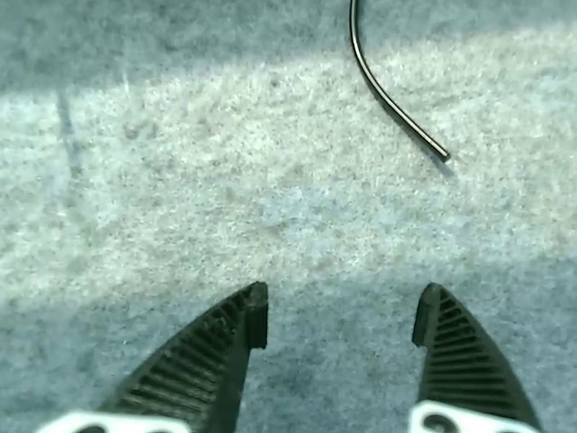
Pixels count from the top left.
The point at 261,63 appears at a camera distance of 6.1 in.
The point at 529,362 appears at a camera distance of 5.3 in.
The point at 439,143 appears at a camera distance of 5.8 in.
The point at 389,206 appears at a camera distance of 5.7 in.
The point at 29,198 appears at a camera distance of 5.8 in.
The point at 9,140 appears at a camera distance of 6.0 in.
